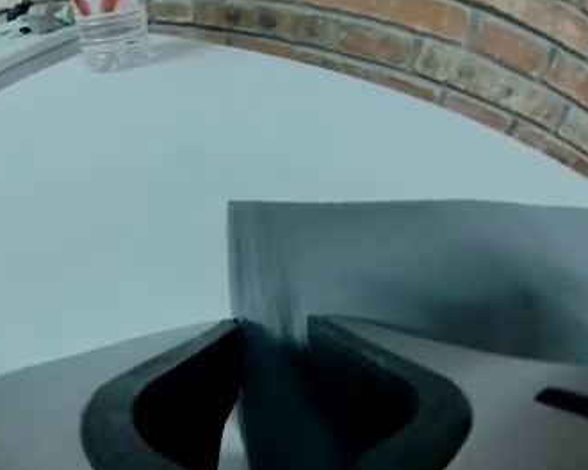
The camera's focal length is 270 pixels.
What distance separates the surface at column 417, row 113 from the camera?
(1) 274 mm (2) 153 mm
1
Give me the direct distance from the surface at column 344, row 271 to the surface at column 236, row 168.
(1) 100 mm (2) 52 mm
1
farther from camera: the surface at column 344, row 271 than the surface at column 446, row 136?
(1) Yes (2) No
2
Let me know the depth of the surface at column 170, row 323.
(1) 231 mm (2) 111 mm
2
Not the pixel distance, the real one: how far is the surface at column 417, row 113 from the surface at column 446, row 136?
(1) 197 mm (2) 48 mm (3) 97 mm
2
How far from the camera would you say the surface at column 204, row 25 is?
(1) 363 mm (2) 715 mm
1
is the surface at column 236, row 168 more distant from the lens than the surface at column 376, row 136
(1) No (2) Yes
1
